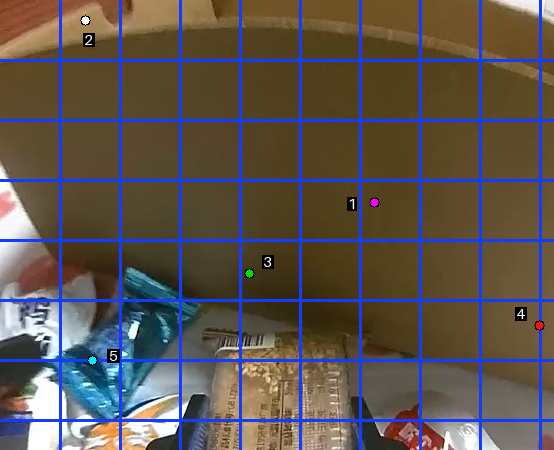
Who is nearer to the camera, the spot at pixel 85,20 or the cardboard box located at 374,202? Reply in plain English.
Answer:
The cardboard box located at 374,202, it seems.
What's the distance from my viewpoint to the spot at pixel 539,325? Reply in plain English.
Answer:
Somewhere near 10.7 cm.
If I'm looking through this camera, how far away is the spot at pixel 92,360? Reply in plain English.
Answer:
Approximately 13.2 cm.
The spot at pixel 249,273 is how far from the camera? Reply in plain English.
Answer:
I'd say 14.3 cm.
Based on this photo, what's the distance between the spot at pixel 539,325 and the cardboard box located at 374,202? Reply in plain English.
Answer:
Approximately 7.4 cm.
